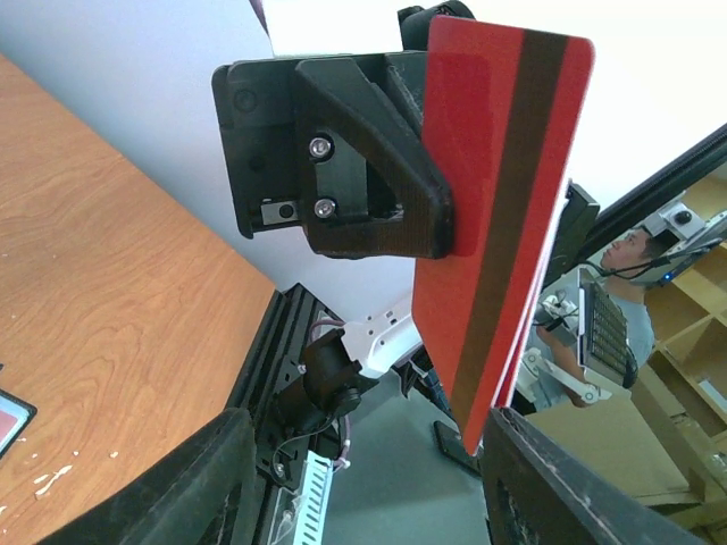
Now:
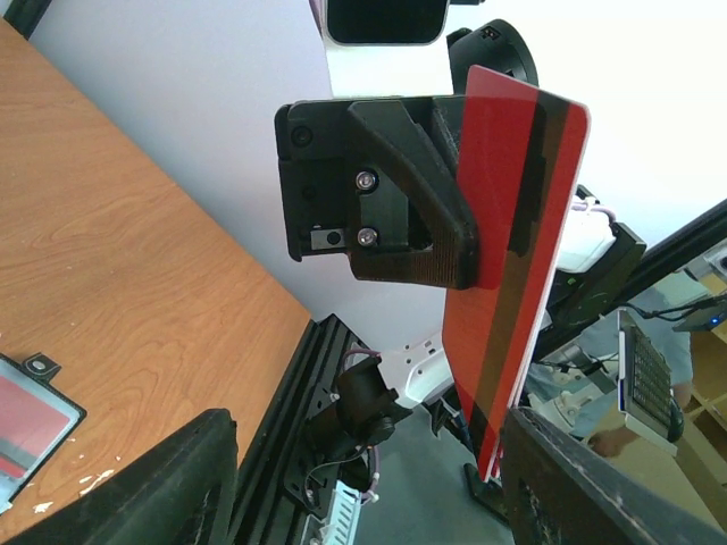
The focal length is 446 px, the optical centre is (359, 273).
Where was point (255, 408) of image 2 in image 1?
[220, 387]
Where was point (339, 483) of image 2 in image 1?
[310, 453]
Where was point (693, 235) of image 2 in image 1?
[649, 192]
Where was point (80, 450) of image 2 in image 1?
[32, 449]
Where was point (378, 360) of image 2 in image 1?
[341, 332]
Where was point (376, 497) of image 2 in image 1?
[348, 464]
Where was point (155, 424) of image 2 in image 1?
[114, 413]
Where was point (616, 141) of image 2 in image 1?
hidden
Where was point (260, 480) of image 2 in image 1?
hidden
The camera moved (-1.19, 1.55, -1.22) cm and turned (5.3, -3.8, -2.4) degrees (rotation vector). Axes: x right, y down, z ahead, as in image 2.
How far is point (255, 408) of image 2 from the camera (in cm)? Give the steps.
Same point in image 1: (220, 387)
Lens distortion: small
Corrected for the turn = (220, 387) rotated by (-5.3, 3.8, 2.4) degrees = (243, 424)
Disparity in y = 424 − 408 = 16 px
Pixels from centre = 424 − 273 = 151 px
Depth = (focal length × move down − pixels from centre × move ahead) ÷ disparity = (446 × 1.55 − 151 × (-1.22)) ÷ 16 = (691.3 − (-184.22)) ÷ 16 = 875.52 ÷ 16 = 54.7 cm
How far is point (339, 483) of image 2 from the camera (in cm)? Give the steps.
Same point in image 1: (310, 453)
Lens distortion: small
Corrected for the turn = (310, 453) rotated by (-5.3, 3.8, 2.4) degrees = (330, 500)
Disparity in y = 500 − 483 = 17 px
Pixels from centre = 500 − 273 = 227 px
Depth = (focal length × move down − pixels from centre × move ahead) ÷ disparity = (446 × 1.55 − 227 × (-1.22)) ÷ 17 = (691.3 − (-276.94)) ÷ 17 = 968.24 ÷ 17 = 57.0 cm
